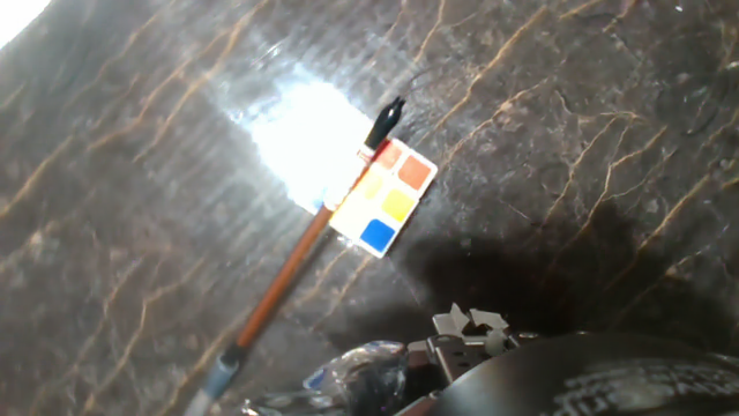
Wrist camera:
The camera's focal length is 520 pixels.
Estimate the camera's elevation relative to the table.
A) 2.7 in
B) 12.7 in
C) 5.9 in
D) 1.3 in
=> B)
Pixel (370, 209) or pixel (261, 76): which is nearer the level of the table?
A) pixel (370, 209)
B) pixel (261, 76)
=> B)
